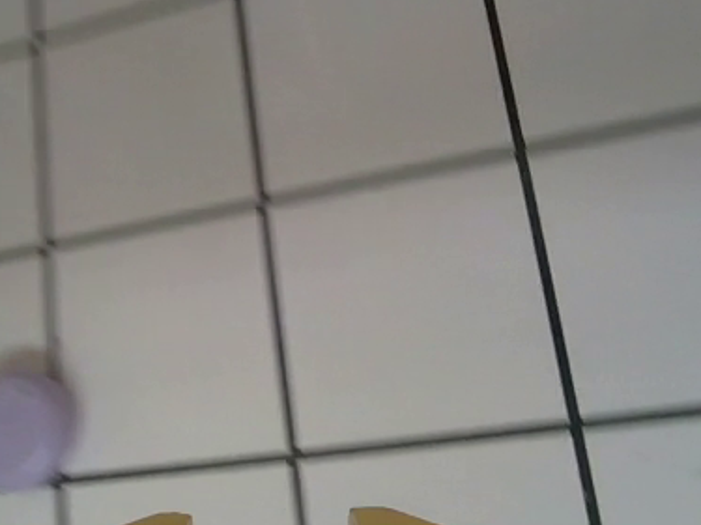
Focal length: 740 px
- What's the distance to the spot at pixel (273, 419) from the camera position?
- Roughly 27.9 cm.
- Distance of the spot at pixel (36, 468) from the lens?
- Roughly 27.5 cm.
- Depth of the spot at pixel (154, 133) from the viewer?
- Roughly 31.2 cm.
- How far into the scene is the spot at pixel (378, 324), counting from the camera?
- Roughly 28.0 cm.
- What is the depth value of the spot at pixel (586, 96)?
- Roughly 28.3 cm.
- Estimate how far from the lens the spot at pixel (331, 344) is.
- Roughly 28.1 cm.
- what depth is the spot at pixel (516, 212) at
- Roughly 27.9 cm.
